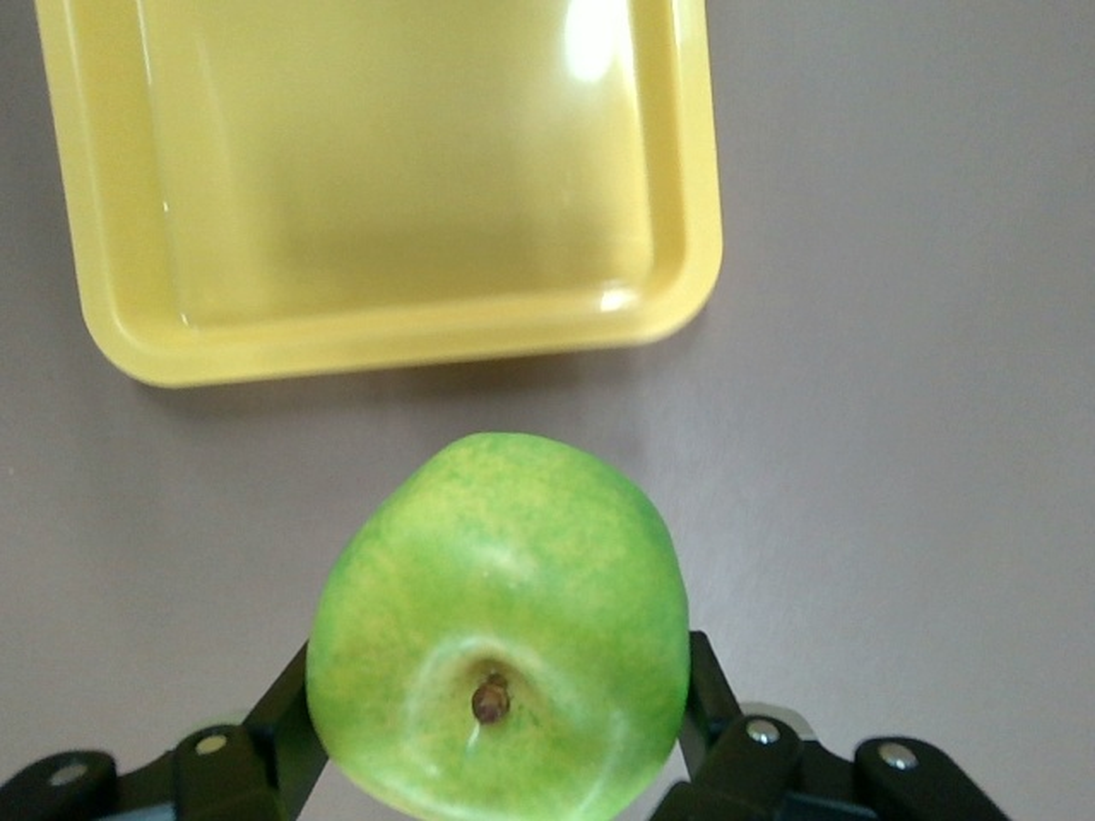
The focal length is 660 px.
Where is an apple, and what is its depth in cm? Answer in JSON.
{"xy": [500, 640], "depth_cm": 11.2}
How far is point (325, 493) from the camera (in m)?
0.303
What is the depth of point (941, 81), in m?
0.278
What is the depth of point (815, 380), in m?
0.289
